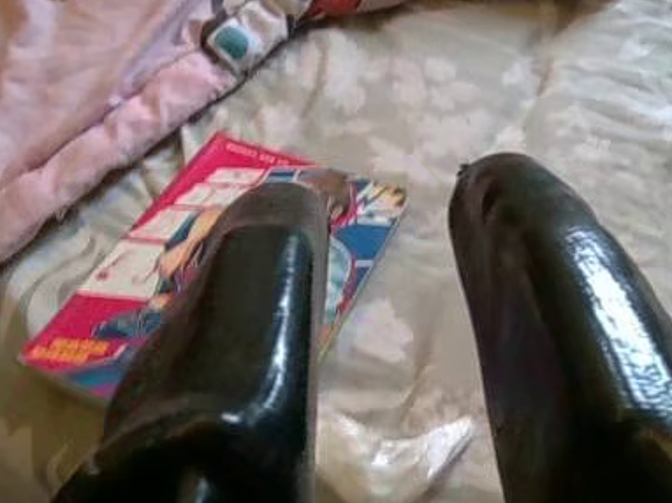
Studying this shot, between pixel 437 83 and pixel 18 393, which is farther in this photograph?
pixel 437 83

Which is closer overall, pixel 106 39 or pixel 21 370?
pixel 21 370

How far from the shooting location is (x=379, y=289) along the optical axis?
1.405 feet

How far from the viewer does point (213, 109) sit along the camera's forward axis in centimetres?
52.9

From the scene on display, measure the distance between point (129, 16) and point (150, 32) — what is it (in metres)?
0.024

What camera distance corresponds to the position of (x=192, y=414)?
7.0 centimetres

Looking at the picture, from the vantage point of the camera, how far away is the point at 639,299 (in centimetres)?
6.7

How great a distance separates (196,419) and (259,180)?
1.347 feet

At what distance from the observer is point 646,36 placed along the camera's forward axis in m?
0.634

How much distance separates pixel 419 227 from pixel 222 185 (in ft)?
0.430

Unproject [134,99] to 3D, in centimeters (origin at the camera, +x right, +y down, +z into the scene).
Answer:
(-13.9, -10.5, 50.9)

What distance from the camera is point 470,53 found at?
60.1cm

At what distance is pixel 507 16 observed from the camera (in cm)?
64.0

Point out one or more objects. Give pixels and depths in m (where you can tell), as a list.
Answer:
- small white crumpled wrapper [387,463]: 0.348 m
- comic [194,247]

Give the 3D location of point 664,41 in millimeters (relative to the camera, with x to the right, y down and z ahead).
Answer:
(295, -189, 629)

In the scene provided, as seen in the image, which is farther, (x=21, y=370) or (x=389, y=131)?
(x=389, y=131)

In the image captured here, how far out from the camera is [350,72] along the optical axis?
1.879 feet

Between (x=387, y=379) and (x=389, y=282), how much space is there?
0.222 ft
